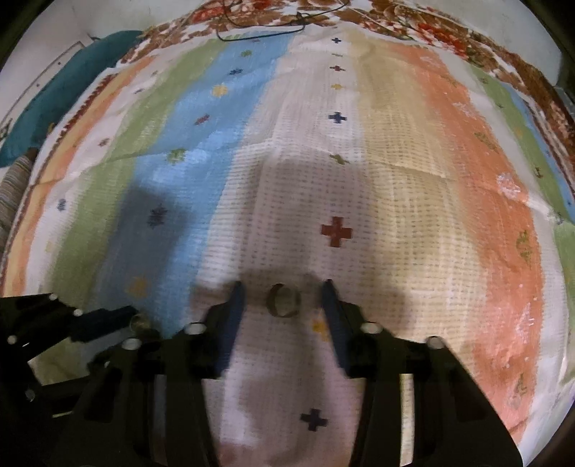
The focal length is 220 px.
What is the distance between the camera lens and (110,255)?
0.145 metres

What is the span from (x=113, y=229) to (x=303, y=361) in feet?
0.615

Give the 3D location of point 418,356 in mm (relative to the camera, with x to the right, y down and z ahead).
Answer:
(49, 46, 63)

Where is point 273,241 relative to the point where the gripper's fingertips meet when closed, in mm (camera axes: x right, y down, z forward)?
(-9, -32, 4)

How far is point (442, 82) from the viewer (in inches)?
8.26

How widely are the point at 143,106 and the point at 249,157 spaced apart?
0.758 feet

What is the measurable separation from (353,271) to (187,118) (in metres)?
0.222

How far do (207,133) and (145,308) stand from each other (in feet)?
0.523

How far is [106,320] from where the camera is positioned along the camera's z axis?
103 mm

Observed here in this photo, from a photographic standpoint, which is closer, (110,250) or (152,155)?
(110,250)

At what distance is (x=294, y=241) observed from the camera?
131mm

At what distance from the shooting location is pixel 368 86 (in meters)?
0.195

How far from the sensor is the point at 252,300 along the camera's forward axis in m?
0.122

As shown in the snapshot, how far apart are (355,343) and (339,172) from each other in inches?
4.45

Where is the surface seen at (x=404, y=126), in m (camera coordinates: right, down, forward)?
(0.108, -0.100, 0.165)

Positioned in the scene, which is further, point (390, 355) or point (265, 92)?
point (265, 92)

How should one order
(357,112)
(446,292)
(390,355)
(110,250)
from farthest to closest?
(357,112)
(110,250)
(446,292)
(390,355)

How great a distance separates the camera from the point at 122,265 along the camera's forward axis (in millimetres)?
141

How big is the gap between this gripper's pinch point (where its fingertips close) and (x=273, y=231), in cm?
4.0

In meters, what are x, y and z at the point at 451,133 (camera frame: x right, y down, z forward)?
(0.170, -0.105, 0.163)

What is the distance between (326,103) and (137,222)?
0.203 m

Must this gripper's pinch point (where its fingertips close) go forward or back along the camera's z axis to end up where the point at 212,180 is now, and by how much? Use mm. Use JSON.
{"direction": "forward", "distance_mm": 29}

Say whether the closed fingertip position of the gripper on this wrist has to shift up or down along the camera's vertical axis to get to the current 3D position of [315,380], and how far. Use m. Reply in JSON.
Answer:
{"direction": "down", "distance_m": 0.042}

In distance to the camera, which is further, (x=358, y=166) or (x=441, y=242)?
(x=358, y=166)

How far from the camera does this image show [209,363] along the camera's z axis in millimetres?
65

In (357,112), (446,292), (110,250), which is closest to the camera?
(446,292)

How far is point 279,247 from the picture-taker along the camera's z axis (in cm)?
13.1
